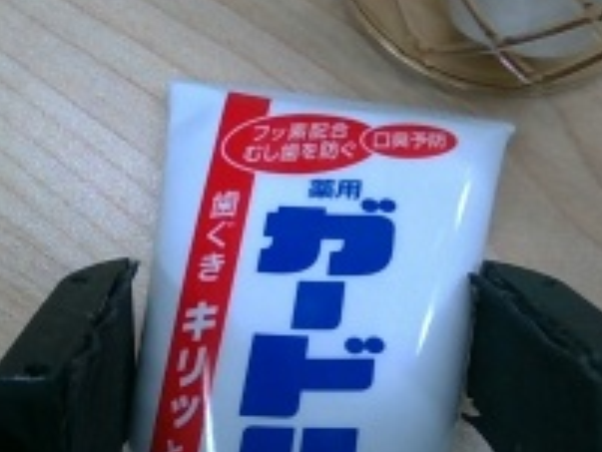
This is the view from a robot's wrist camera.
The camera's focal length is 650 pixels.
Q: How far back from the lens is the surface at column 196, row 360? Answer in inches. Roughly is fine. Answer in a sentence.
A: The surface at column 196, row 360 is at a depth of 3 in.
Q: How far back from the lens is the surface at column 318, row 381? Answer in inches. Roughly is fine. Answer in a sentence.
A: The surface at column 318, row 381 is at a depth of 3 in.
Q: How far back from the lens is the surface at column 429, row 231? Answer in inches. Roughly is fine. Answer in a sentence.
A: The surface at column 429, row 231 is at a depth of 4 in.
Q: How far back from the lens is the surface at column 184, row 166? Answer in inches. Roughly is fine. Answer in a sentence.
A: The surface at column 184, row 166 is at a depth of 4 in.
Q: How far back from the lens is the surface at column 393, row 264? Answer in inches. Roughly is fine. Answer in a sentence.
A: The surface at column 393, row 264 is at a depth of 4 in.
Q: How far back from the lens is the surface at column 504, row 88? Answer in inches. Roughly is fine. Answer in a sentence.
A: The surface at column 504, row 88 is at a depth of 5 in.
